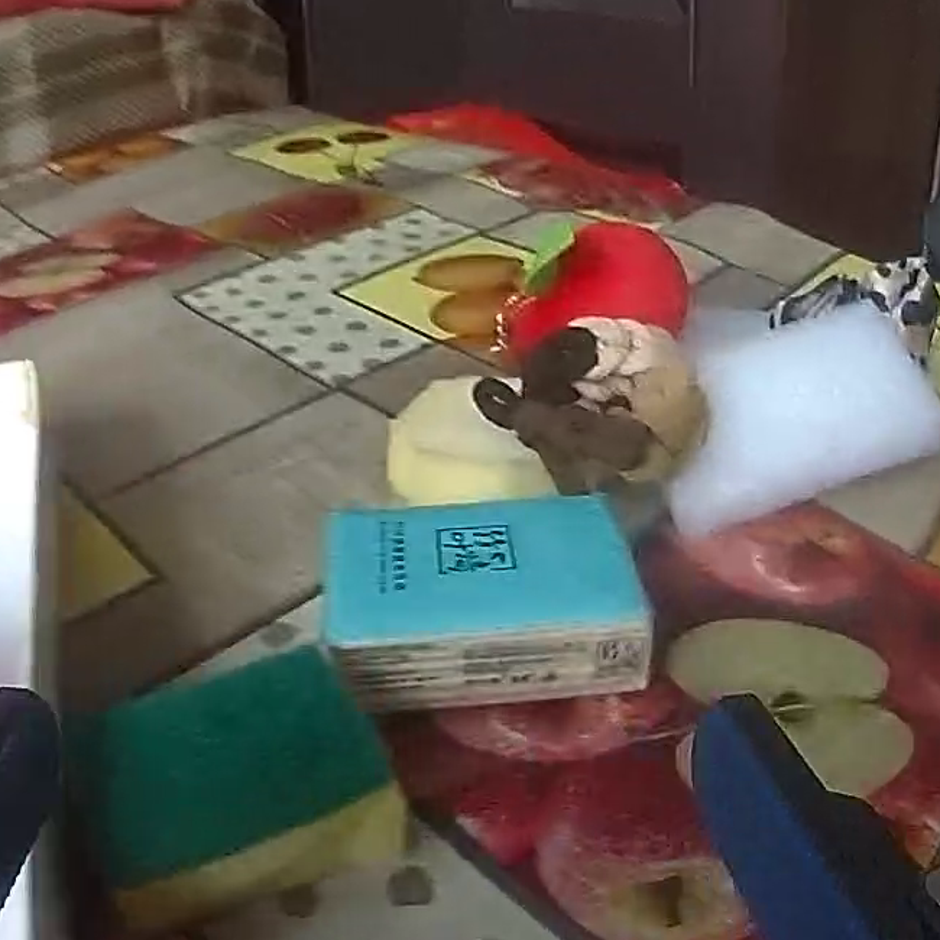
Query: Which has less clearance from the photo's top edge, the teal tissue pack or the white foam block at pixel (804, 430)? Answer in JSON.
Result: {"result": "the white foam block"}
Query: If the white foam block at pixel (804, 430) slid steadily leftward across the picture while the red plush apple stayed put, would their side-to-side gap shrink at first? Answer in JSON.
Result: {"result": "yes"}
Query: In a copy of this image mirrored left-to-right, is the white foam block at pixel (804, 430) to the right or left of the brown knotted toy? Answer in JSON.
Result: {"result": "left"}
